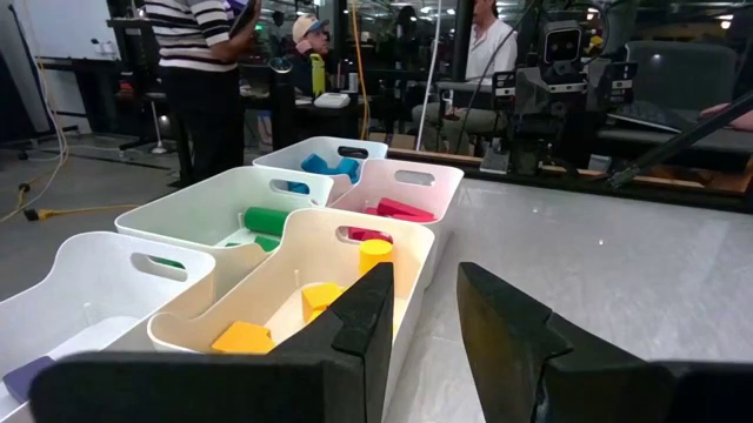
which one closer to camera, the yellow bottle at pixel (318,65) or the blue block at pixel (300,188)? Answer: The blue block is in front.
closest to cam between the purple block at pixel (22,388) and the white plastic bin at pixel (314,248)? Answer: Looks like the purple block.
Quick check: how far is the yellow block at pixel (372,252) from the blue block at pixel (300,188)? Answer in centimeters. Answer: The distance is about 18.9 cm.
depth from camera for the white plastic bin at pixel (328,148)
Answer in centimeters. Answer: I'd estimate 66.0 cm.
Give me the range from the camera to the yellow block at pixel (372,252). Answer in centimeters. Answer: About 33.3 cm from the camera.
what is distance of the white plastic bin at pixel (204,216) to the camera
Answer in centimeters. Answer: The camera is 43.7 cm from the white plastic bin at pixel (204,216).
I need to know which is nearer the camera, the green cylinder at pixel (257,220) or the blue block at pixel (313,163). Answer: The green cylinder is closer.
